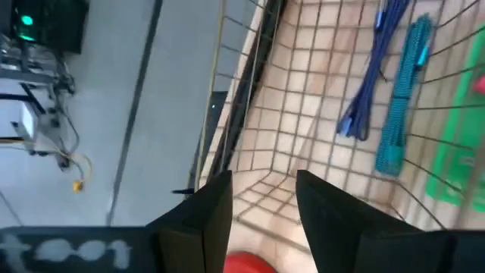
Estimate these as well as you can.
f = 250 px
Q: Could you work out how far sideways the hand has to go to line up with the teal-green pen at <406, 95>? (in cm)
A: right 16.9cm
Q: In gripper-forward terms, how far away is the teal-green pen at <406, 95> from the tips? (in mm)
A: 174mm
